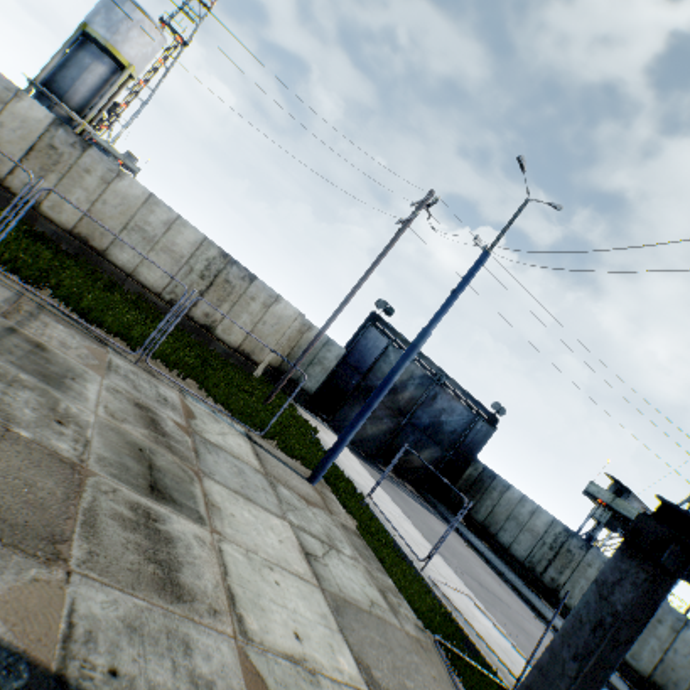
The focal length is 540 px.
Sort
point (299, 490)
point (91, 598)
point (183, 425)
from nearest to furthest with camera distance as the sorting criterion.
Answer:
1. point (91, 598)
2. point (183, 425)
3. point (299, 490)

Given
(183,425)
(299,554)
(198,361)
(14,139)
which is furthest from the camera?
(14,139)

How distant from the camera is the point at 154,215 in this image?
2002cm

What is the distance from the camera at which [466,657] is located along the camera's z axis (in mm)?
10274

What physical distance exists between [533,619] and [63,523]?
773 inches

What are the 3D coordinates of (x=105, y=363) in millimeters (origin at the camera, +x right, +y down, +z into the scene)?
(-4899, 380, 11305)

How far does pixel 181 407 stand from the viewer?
12271 millimetres

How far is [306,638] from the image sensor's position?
6.86 meters

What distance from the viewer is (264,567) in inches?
309

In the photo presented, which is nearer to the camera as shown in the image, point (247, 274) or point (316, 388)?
point (247, 274)

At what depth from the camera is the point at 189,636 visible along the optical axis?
535 cm

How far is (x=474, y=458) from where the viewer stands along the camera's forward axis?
106 ft

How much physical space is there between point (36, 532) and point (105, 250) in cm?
1648

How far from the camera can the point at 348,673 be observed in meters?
6.79

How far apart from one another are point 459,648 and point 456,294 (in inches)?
326

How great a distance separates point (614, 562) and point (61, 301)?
43.6ft

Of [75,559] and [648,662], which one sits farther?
[648,662]

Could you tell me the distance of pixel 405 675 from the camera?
7869 mm

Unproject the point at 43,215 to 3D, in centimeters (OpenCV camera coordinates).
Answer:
(-1032, -445, 1883)

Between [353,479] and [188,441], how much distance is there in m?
9.06

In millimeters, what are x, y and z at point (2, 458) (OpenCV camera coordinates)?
(-3606, 1193, 5883)

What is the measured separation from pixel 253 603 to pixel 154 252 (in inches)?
639

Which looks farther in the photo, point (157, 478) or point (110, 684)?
point (157, 478)
